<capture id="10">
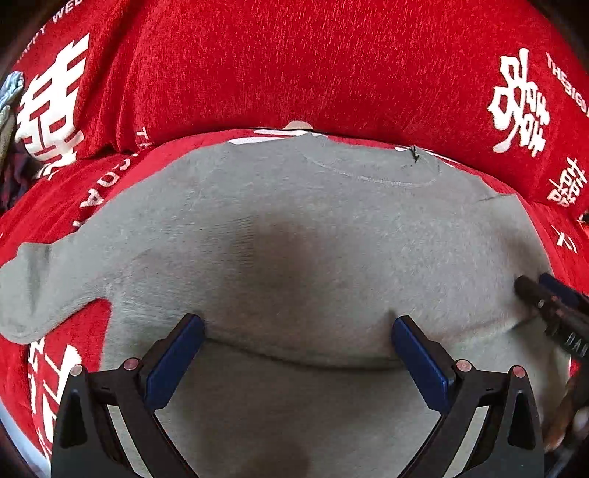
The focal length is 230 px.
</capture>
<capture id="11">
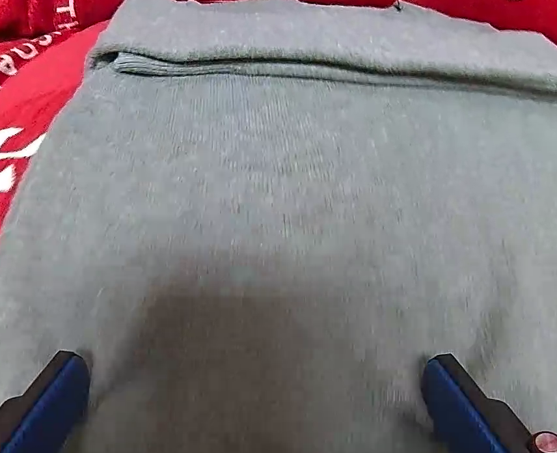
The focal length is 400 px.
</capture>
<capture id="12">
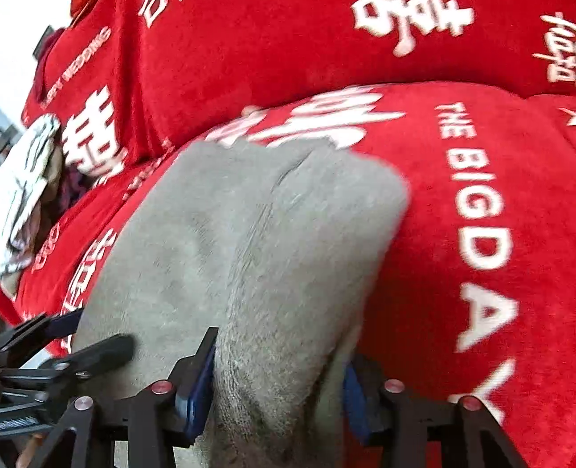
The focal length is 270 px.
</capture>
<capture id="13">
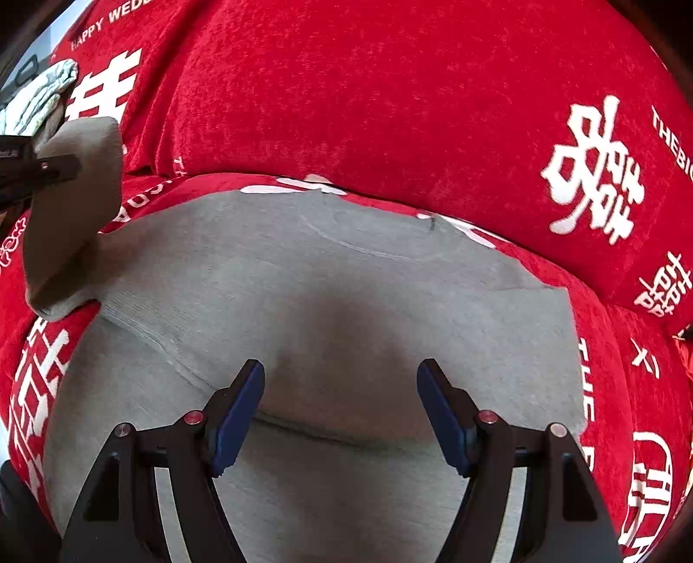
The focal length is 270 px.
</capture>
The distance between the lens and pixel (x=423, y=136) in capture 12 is 9.1 in.
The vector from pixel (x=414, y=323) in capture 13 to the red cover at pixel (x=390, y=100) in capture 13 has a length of 8.3 in.
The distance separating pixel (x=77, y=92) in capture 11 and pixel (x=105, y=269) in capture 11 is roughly 4.9 in.
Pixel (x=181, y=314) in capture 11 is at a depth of 4.6 in.
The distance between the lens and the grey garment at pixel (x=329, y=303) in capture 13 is 7.5 in.
